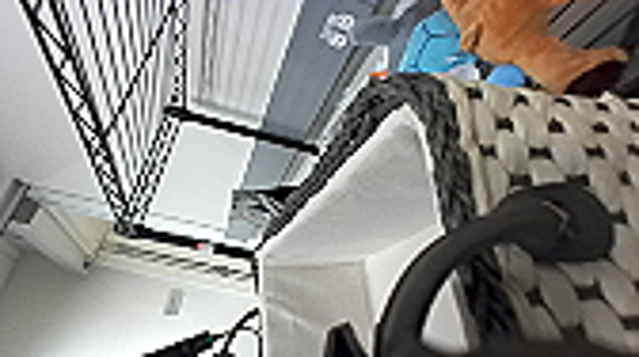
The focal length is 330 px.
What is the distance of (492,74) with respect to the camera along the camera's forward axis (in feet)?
1.185

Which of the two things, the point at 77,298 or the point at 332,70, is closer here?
the point at 332,70

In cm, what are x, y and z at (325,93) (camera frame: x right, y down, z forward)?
(3.3, -19.7, 74.0)

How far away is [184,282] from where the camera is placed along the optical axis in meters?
2.712

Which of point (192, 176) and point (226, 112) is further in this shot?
point (192, 176)

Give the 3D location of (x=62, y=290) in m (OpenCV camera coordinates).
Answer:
(-1.826, 0.806, 2.432)

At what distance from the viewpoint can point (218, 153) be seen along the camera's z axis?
1072mm

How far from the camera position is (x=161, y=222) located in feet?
5.327

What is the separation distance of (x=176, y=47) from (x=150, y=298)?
2415 mm

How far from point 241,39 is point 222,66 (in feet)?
0.309

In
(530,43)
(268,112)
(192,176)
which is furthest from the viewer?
(192,176)

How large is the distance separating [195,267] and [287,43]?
8.025 ft

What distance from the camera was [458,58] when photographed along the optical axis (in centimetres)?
37.5

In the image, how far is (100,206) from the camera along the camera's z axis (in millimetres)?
1544

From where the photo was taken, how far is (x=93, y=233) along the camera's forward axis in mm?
2343

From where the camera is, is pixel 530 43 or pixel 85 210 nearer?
pixel 530 43

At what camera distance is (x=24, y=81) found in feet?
2.935

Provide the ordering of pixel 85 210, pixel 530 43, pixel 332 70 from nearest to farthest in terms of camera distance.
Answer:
pixel 530 43 → pixel 332 70 → pixel 85 210

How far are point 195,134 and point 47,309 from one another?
7.536 ft

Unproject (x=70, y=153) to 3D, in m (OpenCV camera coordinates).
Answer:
(-0.866, -0.100, 1.191)

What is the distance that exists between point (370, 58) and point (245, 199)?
1.269 feet

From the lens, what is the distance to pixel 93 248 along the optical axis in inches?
96.16

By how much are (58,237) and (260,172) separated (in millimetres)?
1651
